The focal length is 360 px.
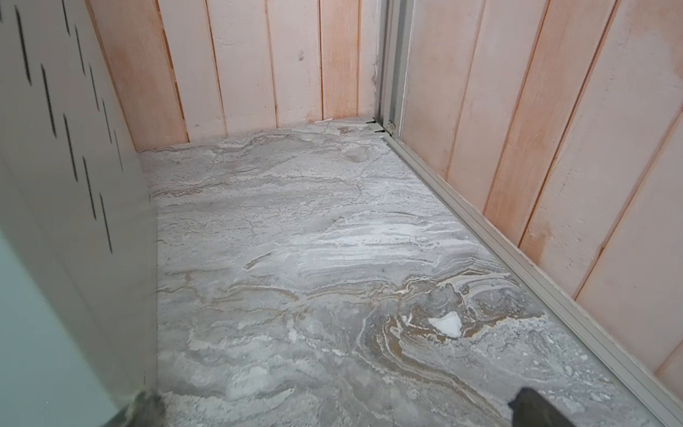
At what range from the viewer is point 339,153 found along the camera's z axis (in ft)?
1.377

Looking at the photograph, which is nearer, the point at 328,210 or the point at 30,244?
the point at 30,244

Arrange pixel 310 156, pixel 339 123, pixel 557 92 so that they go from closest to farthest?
pixel 557 92 → pixel 310 156 → pixel 339 123

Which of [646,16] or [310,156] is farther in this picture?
[310,156]

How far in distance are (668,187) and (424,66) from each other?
0.295 metres

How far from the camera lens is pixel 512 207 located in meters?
0.372

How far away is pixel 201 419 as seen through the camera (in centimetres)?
19.4

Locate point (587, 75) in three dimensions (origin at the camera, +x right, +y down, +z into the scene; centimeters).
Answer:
(18.8, -10.0, 27.6)

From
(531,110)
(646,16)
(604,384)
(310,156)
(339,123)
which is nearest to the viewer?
(604,384)

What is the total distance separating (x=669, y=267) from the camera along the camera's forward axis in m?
0.248

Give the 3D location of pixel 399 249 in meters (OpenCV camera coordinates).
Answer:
(0.046, 0.027, 0.297)

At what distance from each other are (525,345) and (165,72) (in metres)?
0.449

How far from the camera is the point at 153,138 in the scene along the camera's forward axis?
17.96 inches

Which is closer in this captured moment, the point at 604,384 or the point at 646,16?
the point at 604,384

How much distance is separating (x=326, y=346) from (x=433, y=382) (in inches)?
2.61

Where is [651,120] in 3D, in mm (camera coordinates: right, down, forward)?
(208, -58, 243)

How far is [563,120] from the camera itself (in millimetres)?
301

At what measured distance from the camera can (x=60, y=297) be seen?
117 millimetres

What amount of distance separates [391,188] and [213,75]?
0.265 metres

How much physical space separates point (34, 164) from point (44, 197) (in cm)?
1.1

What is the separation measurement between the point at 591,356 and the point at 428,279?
107 mm

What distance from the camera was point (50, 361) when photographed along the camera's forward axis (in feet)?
0.392

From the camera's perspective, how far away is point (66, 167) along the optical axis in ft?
0.478
